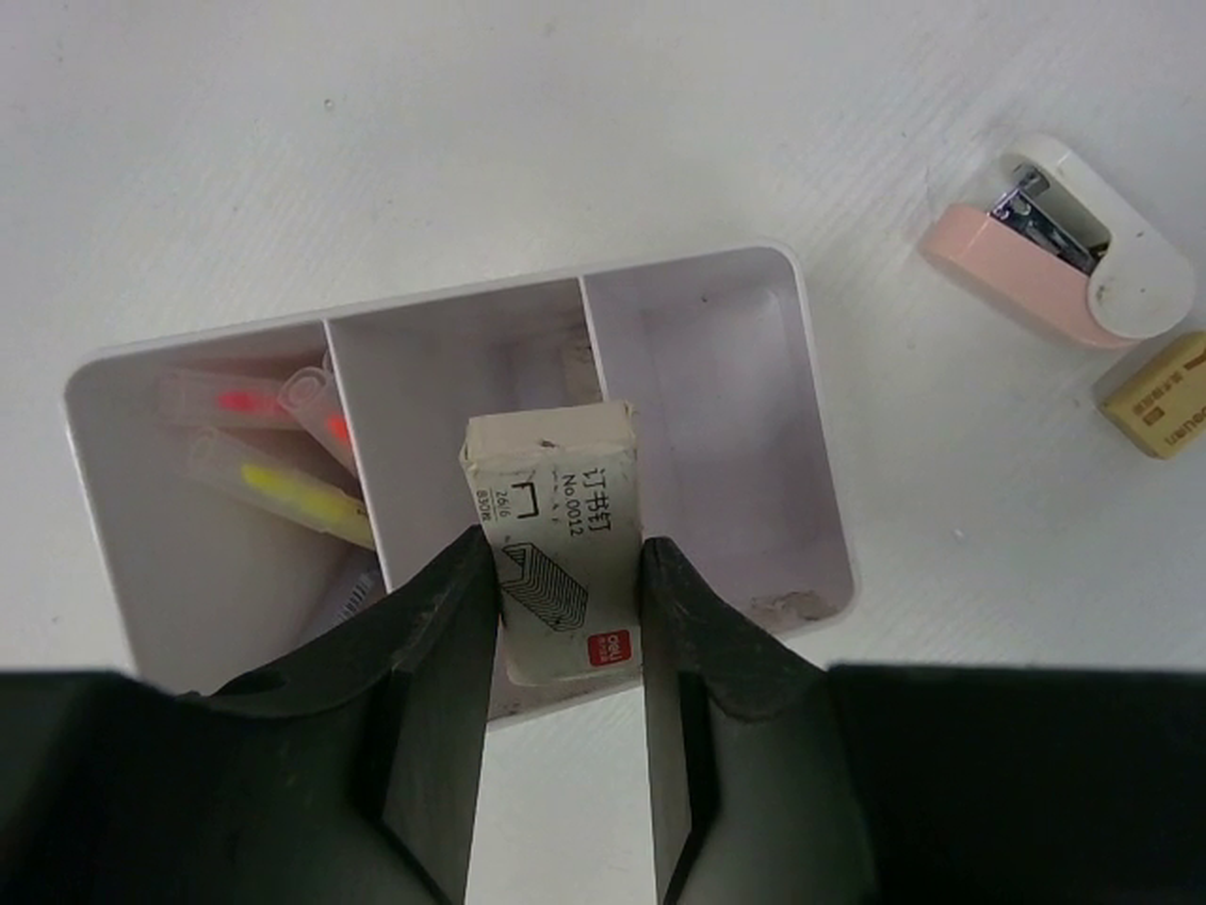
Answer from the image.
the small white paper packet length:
5.3 centimeters
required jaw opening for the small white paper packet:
2.6 centimeters
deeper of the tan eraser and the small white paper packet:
The tan eraser
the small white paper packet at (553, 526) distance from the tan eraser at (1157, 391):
19.0 centimeters
